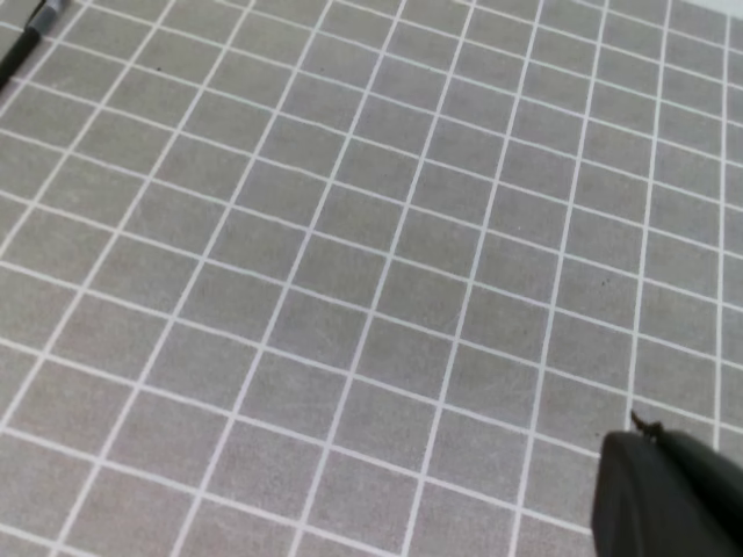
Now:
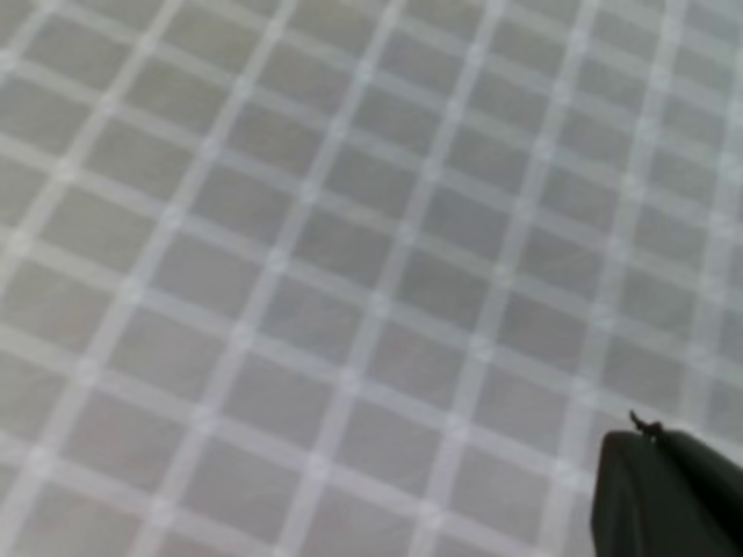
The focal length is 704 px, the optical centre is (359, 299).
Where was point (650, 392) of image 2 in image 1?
[575, 506]
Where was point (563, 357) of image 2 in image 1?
[492, 482]
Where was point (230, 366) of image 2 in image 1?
[183, 528]
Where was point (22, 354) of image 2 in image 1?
out of view
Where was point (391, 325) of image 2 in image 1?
[331, 470]
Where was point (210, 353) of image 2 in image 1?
[164, 518]
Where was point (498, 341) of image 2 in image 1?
[431, 474]
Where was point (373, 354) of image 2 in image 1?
[316, 500]
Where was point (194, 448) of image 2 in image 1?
out of view
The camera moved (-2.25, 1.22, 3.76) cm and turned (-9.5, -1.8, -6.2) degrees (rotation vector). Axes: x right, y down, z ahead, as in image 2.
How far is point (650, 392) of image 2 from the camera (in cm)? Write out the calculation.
Same point in image 1: (575, 506)
Lens distortion: small
With the camera's turn undone = (575, 506) rotated by (9.5, 1.8, 6.2) degrees = (574, 408)
Shift in x = 574 − 650 = -76 px
Pixels from centre = 574 − 359 = 215 px
Depth = (focal length × move right − pixels from centre × move ahead) / shift = (704 × (-2.25) − 215 × 3.76) / (-76) = (-1584 − 808.4) / (-76) = -2392.4 / (-76) = 31.5 cm
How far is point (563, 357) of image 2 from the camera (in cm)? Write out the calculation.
Same point in image 1: (492, 482)
Lens distortion: small
With the camera's turn undone = (492, 482) rotated by (9.5, 1.8, 6.2) degrees = (497, 376)
Shift in x = 497 − 563 = -66 px
Pixels from centre = 497 − 359 = 138 px
Depth = (focal length × move right − pixels from centre × move ahead) / shift = (704 × (-2.25) − 138 × 3.76) / (-66) = (-1584 − 518.88) / (-66) = -2102.88 / (-66) = 31.9 cm
